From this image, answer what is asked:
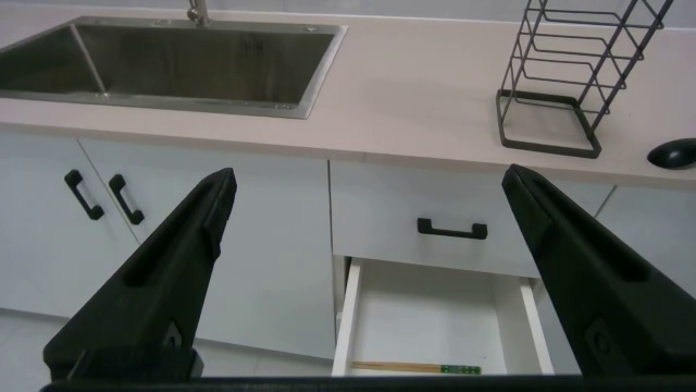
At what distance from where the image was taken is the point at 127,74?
0.937 m

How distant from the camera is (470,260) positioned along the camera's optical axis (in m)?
0.599

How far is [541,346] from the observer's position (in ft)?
1.844

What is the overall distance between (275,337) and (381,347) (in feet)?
0.991

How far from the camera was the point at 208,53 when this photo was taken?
34.45 inches

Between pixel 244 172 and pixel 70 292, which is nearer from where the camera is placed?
pixel 244 172

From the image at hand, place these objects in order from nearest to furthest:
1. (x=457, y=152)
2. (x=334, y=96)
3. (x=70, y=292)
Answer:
(x=457, y=152), (x=334, y=96), (x=70, y=292)

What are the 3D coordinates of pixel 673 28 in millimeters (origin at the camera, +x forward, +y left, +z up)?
(872, -802, 423)

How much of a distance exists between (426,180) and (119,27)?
854 mm

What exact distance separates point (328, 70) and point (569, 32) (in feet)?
2.052

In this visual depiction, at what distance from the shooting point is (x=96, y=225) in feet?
2.244

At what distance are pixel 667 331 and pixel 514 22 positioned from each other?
1.020 metres

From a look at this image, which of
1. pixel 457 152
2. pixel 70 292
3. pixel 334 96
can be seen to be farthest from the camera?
pixel 70 292

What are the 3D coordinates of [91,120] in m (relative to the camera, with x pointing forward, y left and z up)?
(0.520, 0.371, 0.119)

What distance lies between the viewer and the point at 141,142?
1.643 feet

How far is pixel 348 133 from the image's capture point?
0.495 m

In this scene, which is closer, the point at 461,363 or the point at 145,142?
the point at 145,142

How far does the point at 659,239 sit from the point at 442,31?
60.7 cm

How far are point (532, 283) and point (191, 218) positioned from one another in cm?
67.6

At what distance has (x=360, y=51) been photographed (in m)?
0.741

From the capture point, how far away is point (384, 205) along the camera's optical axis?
0.539 metres

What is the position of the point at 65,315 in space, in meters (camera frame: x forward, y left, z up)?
(0.979, 0.769, -0.311)

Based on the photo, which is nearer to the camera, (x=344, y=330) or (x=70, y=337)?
(x=70, y=337)
